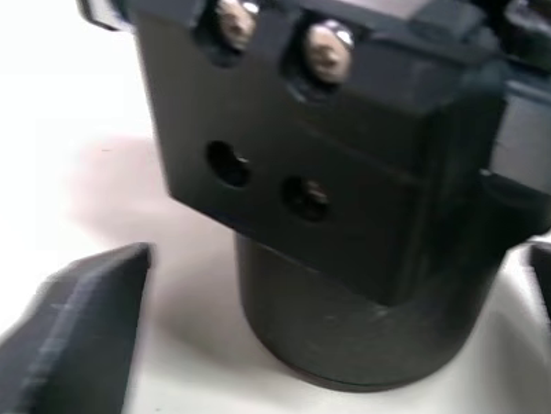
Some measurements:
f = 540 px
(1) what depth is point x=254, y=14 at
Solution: approx. 2 inches
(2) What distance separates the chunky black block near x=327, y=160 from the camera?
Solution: approx. 2 inches
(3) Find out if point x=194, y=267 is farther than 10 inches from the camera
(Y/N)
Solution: N
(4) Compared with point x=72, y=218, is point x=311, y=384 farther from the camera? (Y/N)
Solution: N
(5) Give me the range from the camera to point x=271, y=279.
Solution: approx. 3 inches
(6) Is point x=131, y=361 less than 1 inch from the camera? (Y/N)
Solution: N
